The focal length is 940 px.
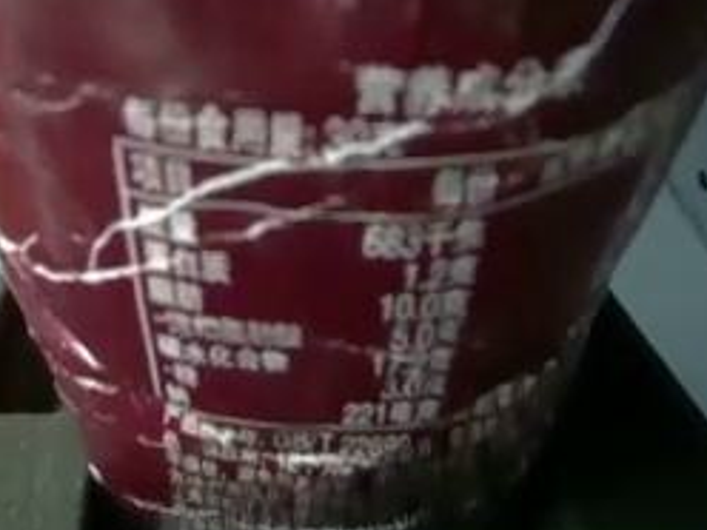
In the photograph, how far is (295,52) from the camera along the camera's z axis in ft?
0.140

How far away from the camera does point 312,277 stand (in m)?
0.054

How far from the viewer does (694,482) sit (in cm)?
8.7

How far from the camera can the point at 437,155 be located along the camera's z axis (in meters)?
0.048

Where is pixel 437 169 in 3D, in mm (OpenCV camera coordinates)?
(4, -5, 49)

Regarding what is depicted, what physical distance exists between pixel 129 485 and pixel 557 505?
3.6 centimetres

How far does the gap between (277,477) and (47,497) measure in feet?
0.073

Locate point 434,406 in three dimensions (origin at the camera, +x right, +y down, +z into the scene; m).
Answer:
(0.005, 0.009, 0.066)

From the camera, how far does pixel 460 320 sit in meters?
0.059

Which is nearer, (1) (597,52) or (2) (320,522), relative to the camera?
(1) (597,52)

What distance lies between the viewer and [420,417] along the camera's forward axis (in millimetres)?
66

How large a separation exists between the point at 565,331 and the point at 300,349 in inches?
0.74

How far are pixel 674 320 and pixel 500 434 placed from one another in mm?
188

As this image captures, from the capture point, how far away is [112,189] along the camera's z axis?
0.051 metres

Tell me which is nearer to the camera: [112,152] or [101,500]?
[112,152]

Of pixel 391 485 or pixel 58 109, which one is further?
pixel 391 485

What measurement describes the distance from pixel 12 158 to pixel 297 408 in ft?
0.084

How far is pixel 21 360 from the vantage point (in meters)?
0.091

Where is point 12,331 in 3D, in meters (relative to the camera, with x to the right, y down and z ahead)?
(-0.035, 0.007, 0.092)

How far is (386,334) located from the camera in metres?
0.059
